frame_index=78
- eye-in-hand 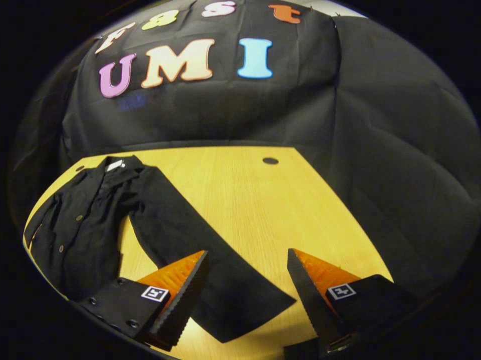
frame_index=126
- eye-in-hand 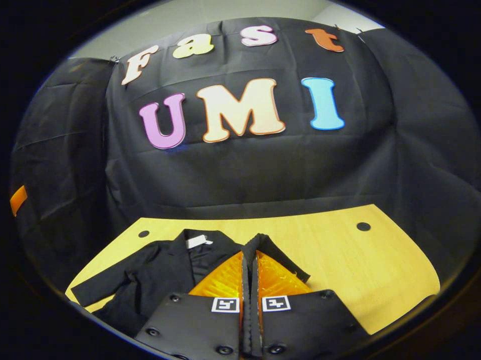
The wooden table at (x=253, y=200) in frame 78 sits 34 centimeters from the camera.
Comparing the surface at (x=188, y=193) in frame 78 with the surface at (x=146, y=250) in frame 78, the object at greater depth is the surface at (x=188, y=193) in frame 78.
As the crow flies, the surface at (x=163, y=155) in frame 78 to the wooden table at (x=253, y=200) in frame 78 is 42 centimeters.
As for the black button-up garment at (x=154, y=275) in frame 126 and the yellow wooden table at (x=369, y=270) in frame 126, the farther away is the black button-up garment.
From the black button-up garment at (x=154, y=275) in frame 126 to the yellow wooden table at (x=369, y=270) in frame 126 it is 55 centimeters.
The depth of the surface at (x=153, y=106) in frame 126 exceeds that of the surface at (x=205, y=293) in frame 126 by 64 centimeters.
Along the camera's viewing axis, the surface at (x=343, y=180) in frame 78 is 77 centimeters out.
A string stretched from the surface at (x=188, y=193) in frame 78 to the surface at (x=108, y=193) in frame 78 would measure 21 centimeters.
